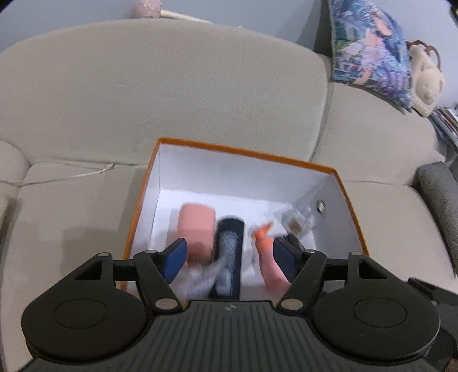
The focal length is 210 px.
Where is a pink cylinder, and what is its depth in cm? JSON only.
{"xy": [197, 225], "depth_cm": 28.7}
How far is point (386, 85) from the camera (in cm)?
39.7
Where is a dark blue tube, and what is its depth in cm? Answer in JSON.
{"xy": [229, 252], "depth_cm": 27.1}
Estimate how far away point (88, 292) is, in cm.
5.6
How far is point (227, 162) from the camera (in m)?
0.322
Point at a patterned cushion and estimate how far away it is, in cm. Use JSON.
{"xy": [369, 48], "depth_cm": 35.2}
